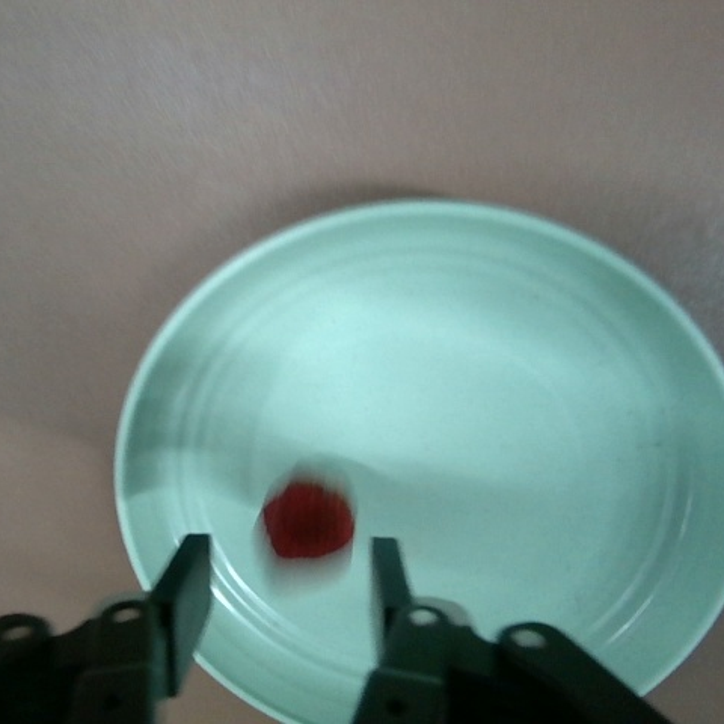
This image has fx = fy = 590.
Input: How far must I push the gripper forward so the fingertips line up with the round red textured strawberry? Roughly is fine.
Output: ~4 cm.
Input: Left of the end effector or right of it, where's the pale mint plate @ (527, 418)?
Output: Right.
Input: How far is the pale mint plate from me, looking through this camera? Roughly is fine.
Output: ~19 cm.
